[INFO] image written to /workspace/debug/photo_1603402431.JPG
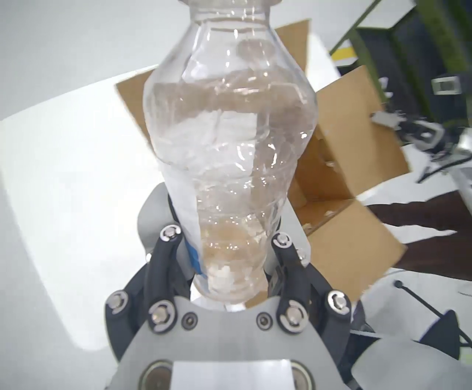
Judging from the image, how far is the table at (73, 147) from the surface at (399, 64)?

~1582 mm

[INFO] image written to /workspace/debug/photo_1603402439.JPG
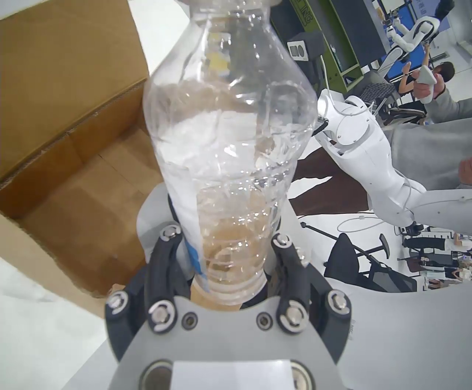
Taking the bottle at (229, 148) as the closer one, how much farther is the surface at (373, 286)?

That's about 1274 mm.

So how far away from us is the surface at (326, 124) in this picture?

Around 358 mm.

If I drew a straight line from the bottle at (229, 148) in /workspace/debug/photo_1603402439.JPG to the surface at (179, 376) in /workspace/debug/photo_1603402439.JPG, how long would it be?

I get 69 mm.

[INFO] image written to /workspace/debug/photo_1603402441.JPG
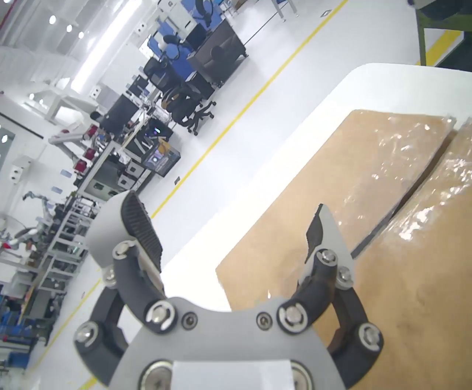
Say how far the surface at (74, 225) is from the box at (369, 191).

I'd say 5720 mm.

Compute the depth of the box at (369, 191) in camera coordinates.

180 mm.

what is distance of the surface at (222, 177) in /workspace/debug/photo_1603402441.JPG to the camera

1826 mm.

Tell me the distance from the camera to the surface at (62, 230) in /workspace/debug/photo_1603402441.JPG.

Depth: 3892 mm.

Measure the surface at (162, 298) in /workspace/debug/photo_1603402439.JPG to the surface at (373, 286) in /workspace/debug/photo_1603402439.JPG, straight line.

Somewhere around 1862 mm.

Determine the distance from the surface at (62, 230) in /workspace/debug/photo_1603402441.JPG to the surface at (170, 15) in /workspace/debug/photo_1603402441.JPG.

My estimate is 4939 mm.

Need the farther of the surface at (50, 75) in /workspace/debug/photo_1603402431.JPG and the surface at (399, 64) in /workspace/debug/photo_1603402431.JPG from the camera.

The surface at (399, 64) in /workspace/debug/photo_1603402431.JPG is deeper.

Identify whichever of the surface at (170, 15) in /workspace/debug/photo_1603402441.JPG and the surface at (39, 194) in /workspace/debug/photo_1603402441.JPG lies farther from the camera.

The surface at (39, 194) in /workspace/debug/photo_1603402441.JPG is more distant.

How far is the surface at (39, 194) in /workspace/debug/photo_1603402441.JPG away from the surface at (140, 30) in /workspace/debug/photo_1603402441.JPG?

Just about 5110 mm.

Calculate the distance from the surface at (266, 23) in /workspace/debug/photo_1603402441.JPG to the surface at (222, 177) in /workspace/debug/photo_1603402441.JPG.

Looks like 3690 mm.

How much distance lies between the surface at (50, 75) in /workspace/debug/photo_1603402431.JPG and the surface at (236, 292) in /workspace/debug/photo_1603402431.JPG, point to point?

Roughly 659 mm.

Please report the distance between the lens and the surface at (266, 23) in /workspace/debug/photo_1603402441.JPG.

Roughly 3334 mm.

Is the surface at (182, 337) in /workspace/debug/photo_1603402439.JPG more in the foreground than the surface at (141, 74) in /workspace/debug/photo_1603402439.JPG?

yes

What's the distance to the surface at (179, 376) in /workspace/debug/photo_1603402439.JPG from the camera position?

It's about 44 mm away.

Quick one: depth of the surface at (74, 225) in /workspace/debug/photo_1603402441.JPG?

4187 mm or so.

